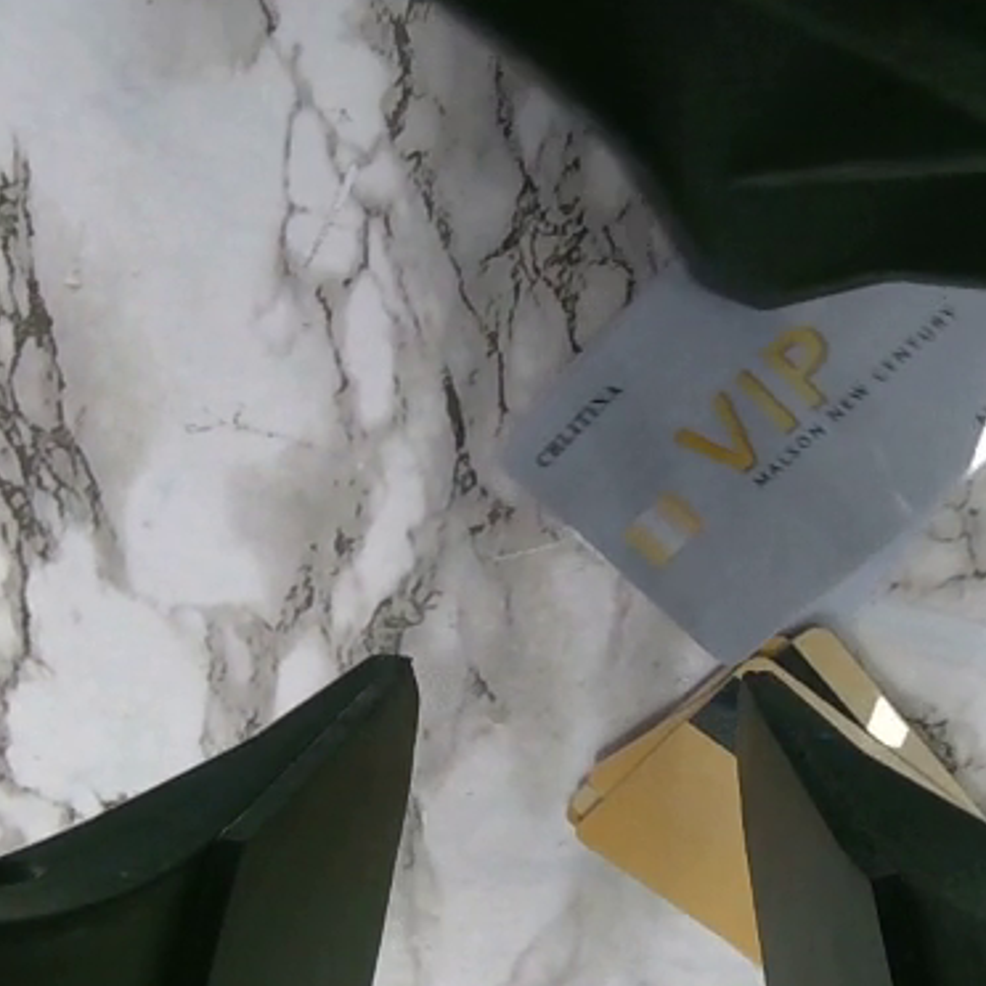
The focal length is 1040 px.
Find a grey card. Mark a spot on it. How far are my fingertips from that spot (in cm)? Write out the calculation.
Where the fingertips would meet: pixel (566, 697), depth: about 14.9 cm
Grey card: pixel (738, 449), depth: about 16.5 cm
Ahead = object depth - fingertip depth = 16.5 - 14.9 = 1.6 cm
Right of the fingertips: about 2.6 cm
Down from the fingertips: about -3.7 cm
Distance = sqrt(ahead^2 + right^2 + down^2) = sqrt(1.6^2 + 2.6^2 + (-3.7)^2) = 4.8 cm
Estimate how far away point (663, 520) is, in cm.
17.2
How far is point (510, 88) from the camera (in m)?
0.148
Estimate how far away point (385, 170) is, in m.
0.155
